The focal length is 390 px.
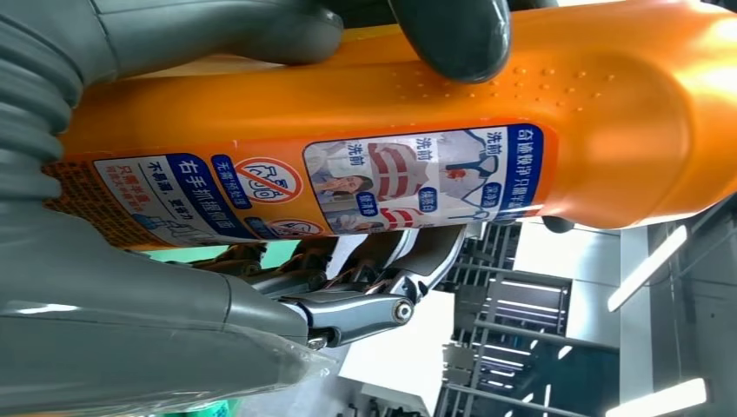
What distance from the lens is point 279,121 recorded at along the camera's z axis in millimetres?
100

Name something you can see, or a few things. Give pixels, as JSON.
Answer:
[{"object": "bottle", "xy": [365, 122]}]
